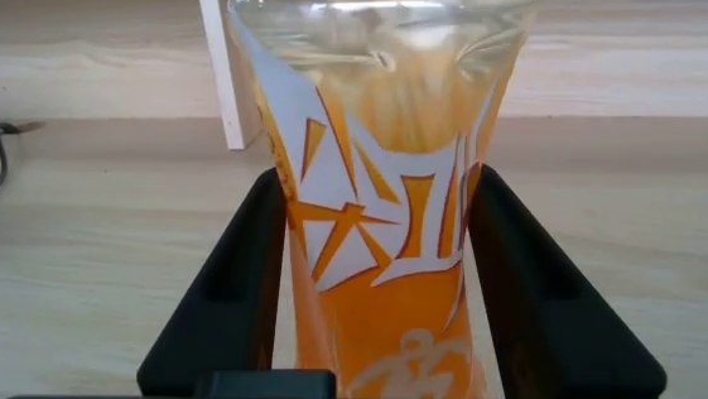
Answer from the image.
Could you tell me how far apart point (591, 52) and point (106, 265) really are? [cm]
42.8 centimetres

is point (107, 187) closer than 20 centimetres to the camera
No

please estimate depth for point (591, 52)
[cm]
37.4 centimetres

camera to point (688, 221) distance pls
[cm]
26.2 centimetres

Depth check: is point (106, 265) in front of point (232, 70) from the camera's point of view?
Yes

Give me the depth of point (110, 280). [cm]
24.4 centimetres

